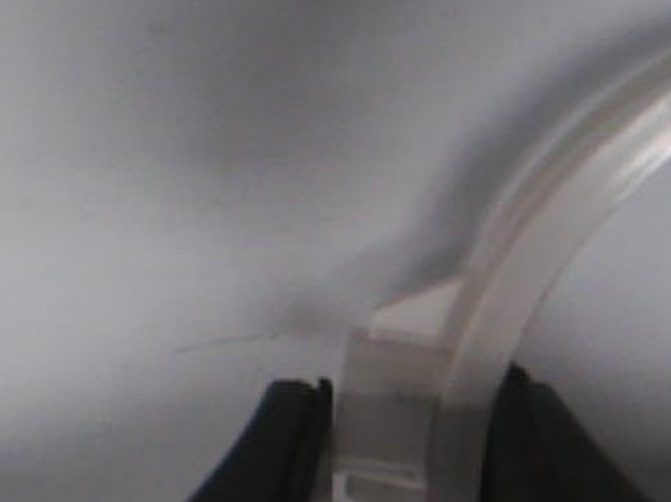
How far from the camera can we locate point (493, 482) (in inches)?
4.55

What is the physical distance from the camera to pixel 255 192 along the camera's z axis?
14.7 cm

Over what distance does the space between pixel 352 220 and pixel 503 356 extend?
0.124ft

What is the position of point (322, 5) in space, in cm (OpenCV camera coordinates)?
(-0.2, -3.6, 14.4)

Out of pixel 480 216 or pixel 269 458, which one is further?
pixel 480 216

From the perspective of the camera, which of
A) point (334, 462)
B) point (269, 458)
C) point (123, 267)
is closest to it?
point (269, 458)

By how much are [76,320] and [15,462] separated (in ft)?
0.073

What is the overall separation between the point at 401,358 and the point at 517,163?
1.64 inches

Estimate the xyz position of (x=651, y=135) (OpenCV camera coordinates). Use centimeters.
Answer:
(3.8, -1.4, 11.7)

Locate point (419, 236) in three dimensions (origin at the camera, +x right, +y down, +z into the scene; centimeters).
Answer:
(1.3, -0.2, 15.1)

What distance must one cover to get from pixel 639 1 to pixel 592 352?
0.055 metres

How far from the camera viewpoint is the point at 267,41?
0.144 meters

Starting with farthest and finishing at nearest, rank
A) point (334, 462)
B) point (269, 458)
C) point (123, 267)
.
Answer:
point (123, 267)
point (334, 462)
point (269, 458)

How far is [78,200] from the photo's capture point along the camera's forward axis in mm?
144

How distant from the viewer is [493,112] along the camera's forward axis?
5.90 inches

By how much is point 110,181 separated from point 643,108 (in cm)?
7.4

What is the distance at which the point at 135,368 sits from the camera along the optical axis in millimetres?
149

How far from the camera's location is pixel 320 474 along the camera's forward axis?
110mm

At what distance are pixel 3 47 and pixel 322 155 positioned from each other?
4.6 centimetres

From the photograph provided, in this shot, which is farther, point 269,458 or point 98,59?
point 98,59

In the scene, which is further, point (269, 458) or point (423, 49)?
point (423, 49)

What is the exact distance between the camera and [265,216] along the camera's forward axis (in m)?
0.148

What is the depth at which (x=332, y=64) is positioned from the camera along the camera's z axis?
0.479ft
